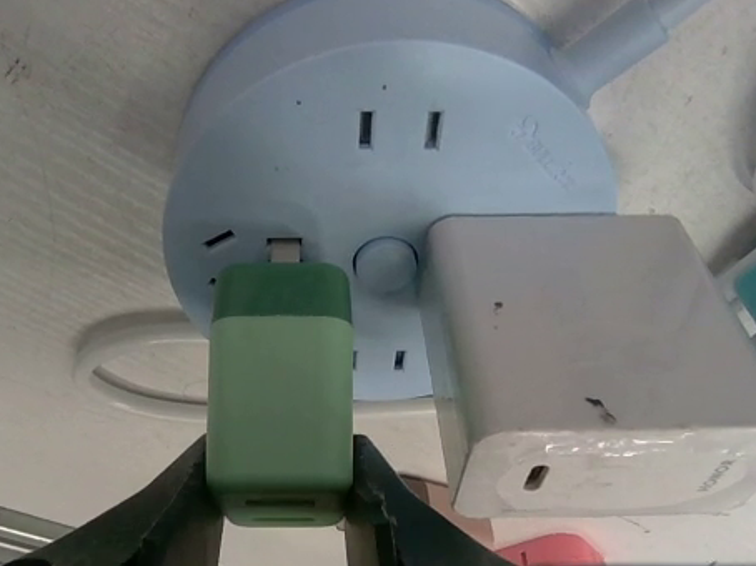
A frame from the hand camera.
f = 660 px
Operator: Of two statements, 'the white charger plug at pixel (x=603, y=387) is left of the centre' and 'the white charger plug at pixel (x=603, y=387) is right of the centre', which is true, the second or the first?
Robot: the second
Operator: Gripper's leading side when heading for the white charger plug at pixel (x=603, y=387), camera view: left or right?
Robot: right
